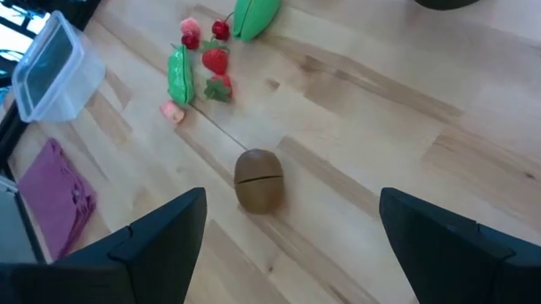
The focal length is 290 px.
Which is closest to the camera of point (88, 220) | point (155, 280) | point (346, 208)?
point (155, 280)

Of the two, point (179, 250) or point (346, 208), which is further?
point (346, 208)

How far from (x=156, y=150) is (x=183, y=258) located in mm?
364

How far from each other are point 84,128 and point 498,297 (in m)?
0.613

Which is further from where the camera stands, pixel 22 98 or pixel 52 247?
pixel 22 98

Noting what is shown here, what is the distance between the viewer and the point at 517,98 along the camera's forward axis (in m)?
0.223

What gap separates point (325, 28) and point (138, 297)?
32.7 cm

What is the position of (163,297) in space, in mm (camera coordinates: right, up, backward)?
(-27, -36, -72)

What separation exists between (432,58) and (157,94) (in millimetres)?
372

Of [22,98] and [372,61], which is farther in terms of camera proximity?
[22,98]

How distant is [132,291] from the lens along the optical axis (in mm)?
58

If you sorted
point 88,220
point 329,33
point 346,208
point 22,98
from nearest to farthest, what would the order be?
point 346,208 → point 329,33 → point 88,220 → point 22,98

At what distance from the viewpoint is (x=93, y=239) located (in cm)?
44.3

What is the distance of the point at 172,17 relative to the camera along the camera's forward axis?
1.551 feet

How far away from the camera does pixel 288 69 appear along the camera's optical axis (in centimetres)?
33.7

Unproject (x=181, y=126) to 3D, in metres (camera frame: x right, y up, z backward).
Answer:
(-0.124, 0.036, -0.404)

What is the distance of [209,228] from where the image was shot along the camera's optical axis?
34.2 cm

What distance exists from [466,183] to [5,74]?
79.3 centimetres

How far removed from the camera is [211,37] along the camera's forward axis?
392 millimetres

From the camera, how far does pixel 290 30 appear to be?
0.348 metres

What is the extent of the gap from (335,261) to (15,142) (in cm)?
75.2

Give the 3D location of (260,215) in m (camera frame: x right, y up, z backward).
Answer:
(-0.010, -0.068, -0.313)

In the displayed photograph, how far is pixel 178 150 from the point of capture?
15.57 inches
